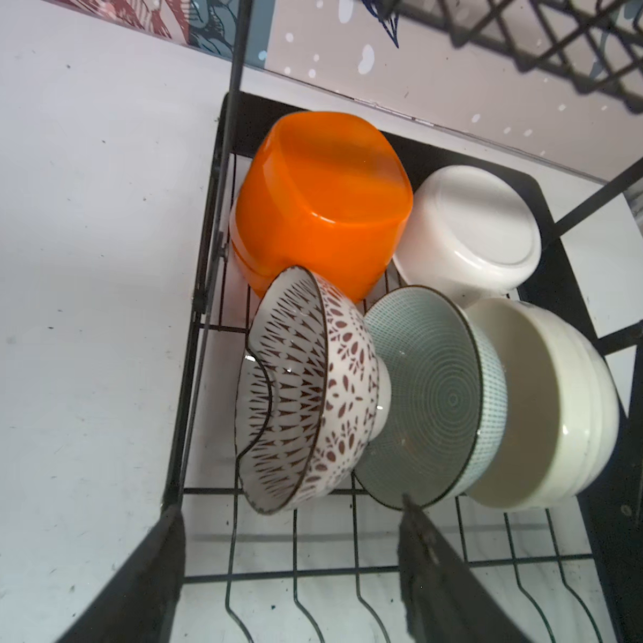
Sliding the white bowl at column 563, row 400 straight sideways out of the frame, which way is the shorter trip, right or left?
Right.
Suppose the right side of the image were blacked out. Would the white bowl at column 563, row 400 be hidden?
Yes.
